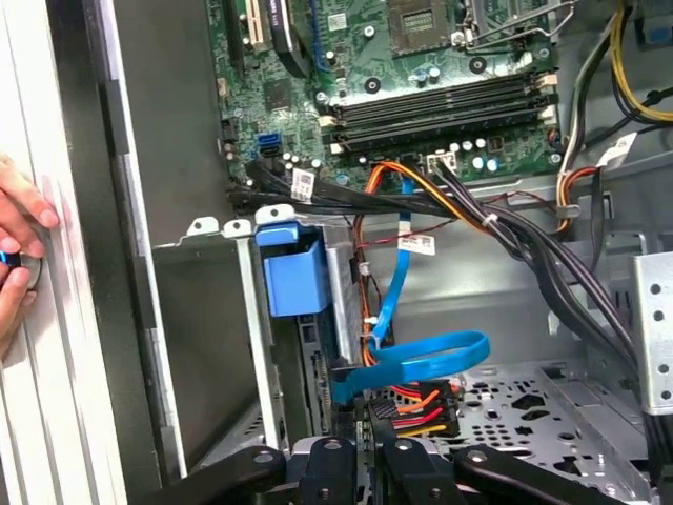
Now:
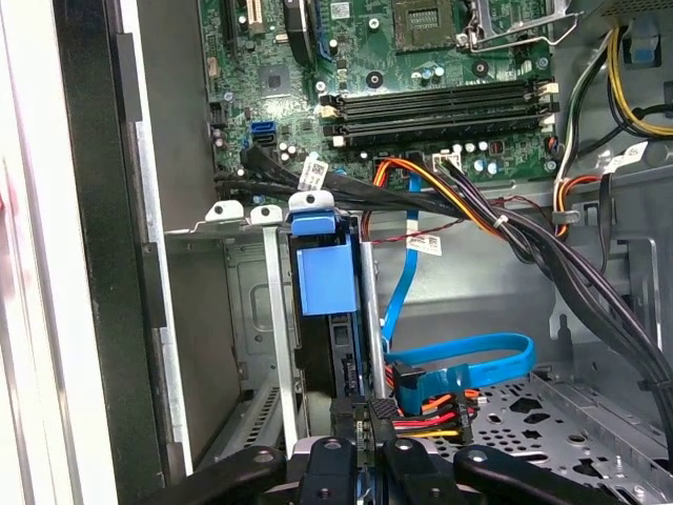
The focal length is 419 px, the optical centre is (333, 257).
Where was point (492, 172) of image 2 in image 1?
[492, 168]
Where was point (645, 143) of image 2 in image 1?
[635, 134]
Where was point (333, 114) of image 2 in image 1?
[331, 122]
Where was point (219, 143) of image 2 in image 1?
[229, 157]
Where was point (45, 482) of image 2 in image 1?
[102, 459]
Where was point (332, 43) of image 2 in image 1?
[329, 55]
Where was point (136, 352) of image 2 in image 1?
[130, 350]
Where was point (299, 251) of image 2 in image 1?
[266, 260]
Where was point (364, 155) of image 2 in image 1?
[362, 159]
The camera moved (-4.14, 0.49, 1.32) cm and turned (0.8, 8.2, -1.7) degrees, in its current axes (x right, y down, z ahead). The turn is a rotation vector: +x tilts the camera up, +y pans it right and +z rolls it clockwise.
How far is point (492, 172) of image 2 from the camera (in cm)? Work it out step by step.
In image 1: (492, 168)
Lens distortion: small
Without the rotation = (492, 168) rotated by (-0.8, -8.2, 1.7) degrees = (429, 181)
Shift in x = 429 - 492 = -63 px
Pixels from centre = 429 - 333 = 96 px
Depth = (focal length * move right - pixels from centre * move ahead) / shift = (419 * (-4.14) - 96 * 1.32) / (-63) = (-1734.66 - 126.72) / (-63) = -1861.38 / (-63) = 29.5 cm
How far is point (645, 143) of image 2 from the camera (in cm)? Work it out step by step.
In image 1: (635, 134)
Lens distortion: small
Without the rotation = (635, 134) rotated by (-0.8, -8.2, 1.7) degrees = (554, 158)
Shift in x = 554 - 645 = -91 px
Pixels from centre = 554 - 333 = 221 px
Depth = (focal length * move right - pixels from centre * move ahead) / shift = (419 * (-4.14) - 221 * 1.32) / (-91) = (-1734.66 - 291.72) / (-91) = -2026.38 / (-91) = 22.3 cm
